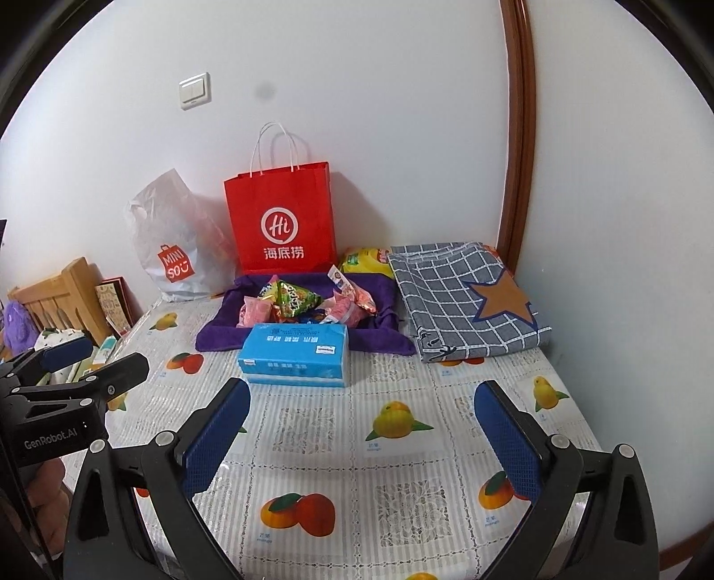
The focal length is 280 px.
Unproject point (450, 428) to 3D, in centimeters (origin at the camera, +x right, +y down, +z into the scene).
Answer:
(11.4, 16.3, 31.7)

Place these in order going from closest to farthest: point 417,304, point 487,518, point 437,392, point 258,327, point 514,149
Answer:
1. point 487,518
2. point 437,392
3. point 258,327
4. point 417,304
5. point 514,149

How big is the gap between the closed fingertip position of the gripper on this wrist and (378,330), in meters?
0.311

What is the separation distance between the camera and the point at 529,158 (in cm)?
51.6

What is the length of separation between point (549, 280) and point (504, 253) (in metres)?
0.181

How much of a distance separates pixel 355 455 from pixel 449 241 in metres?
0.596

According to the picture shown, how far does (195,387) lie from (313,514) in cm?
28.0

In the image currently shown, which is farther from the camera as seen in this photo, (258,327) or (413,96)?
(413,96)

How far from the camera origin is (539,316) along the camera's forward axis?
1.462ft

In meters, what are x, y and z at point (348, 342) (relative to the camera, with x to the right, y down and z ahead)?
(-0.022, 0.064, 0.448)

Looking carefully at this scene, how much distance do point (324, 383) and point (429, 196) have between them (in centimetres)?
51.4

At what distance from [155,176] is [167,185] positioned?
217mm

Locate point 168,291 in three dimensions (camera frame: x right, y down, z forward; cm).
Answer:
(-49.7, -3.0, 57.7)

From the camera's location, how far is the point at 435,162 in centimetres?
58.9

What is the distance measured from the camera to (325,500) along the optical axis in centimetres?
24.3

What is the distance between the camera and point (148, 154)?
1.637 feet

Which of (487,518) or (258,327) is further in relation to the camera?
(258,327)

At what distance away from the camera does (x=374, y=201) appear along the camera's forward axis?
2.117 ft

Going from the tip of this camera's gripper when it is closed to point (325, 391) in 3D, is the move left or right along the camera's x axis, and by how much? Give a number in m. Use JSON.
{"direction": "left", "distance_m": 0.054}

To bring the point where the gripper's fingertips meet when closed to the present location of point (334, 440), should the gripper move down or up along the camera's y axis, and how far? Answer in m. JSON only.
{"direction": "down", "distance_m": 0.133}

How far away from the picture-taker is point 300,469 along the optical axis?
10.79 inches

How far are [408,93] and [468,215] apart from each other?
35.5cm

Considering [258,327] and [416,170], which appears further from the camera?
[416,170]

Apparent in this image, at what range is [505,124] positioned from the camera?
518 mm

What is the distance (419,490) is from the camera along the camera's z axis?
252 mm

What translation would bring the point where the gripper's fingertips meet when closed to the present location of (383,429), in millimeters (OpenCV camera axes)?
(26, 125, 194)

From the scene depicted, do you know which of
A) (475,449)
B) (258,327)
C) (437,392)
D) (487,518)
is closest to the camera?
(487,518)
